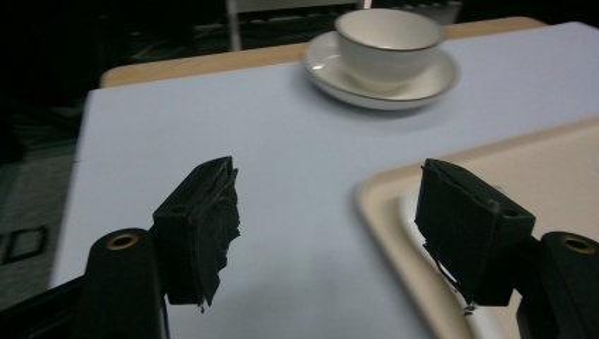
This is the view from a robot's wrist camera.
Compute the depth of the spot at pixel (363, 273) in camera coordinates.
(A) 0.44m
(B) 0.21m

(B)

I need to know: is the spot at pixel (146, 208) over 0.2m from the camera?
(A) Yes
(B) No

(A)

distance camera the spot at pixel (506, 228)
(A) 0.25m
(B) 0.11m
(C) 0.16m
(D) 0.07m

(D)

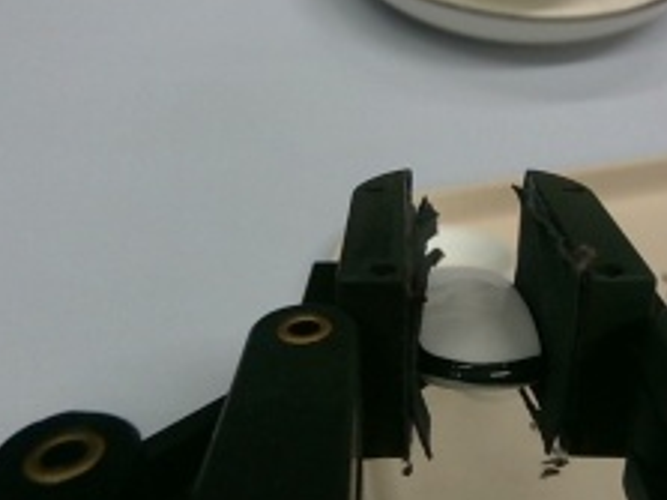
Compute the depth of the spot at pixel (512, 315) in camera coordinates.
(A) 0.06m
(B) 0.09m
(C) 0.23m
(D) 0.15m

(B)

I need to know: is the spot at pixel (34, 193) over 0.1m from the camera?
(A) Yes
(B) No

(A)

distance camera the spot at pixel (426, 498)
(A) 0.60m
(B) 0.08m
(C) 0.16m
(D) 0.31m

(C)

